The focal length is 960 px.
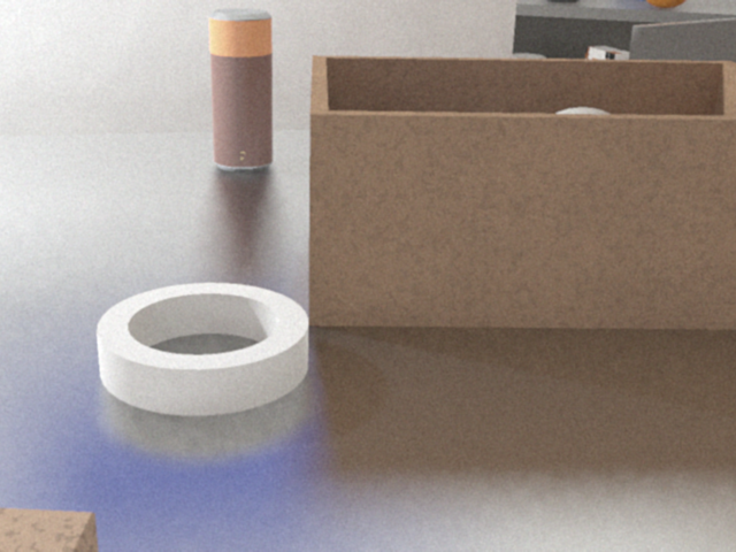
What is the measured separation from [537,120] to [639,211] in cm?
7.7

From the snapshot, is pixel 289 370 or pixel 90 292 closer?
pixel 289 370

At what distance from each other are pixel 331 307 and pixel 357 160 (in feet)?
0.280

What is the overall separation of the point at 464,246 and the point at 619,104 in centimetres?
23.8

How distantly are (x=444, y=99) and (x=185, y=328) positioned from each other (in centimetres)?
27.5

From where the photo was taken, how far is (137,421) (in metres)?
0.436

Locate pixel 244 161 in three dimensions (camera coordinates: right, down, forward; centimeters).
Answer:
(-10.7, -9.9, 83.1)

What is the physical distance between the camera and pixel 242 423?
17.23 inches

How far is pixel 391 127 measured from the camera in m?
0.501

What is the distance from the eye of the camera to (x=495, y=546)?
36.1cm

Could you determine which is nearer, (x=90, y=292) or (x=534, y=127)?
(x=534, y=127)

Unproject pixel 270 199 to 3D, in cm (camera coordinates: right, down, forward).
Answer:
(-7.7, -6.1, 76.4)

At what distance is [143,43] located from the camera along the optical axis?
43.35 inches

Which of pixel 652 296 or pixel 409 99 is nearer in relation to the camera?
pixel 652 296

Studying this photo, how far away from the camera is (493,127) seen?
19.84 inches

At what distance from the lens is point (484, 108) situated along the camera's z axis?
0.693m

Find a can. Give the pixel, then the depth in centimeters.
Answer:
(242, 89), 80.8 centimeters

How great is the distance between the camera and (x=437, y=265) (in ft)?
1.742
